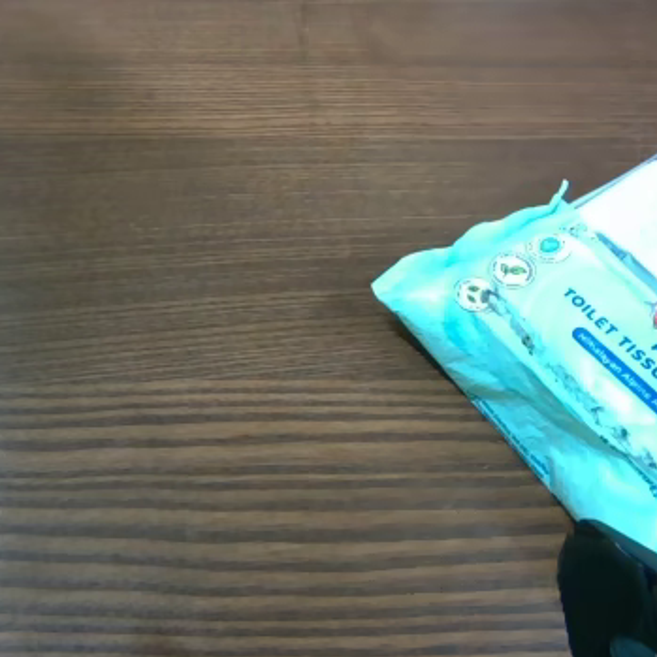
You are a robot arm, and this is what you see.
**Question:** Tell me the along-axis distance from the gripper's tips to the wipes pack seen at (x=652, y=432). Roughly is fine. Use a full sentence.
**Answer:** The axial distance from the jaws to the wipes pack seen at (x=652, y=432) is 3 in.

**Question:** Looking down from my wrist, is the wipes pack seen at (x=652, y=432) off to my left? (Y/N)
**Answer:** N

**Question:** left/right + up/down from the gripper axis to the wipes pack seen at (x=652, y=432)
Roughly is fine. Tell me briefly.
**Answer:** You'd move 5 in to the right and 1 in down.

